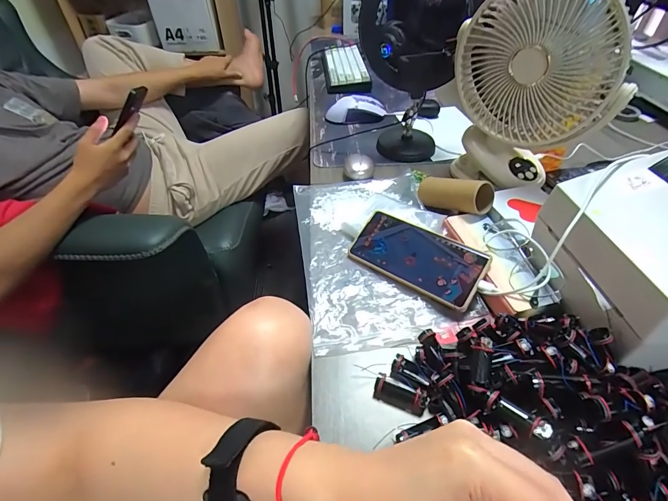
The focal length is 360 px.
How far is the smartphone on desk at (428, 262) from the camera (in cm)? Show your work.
Edge pixels: (362, 229), (477, 288)
Real span ≈ 15.8 cm
Span in pixels = √((477 − 362)² + (288 − 229)²) = 129 px
Distance = focal length × real span / span in pixels = 360 × 15.8 / 129 = 44.1 cm
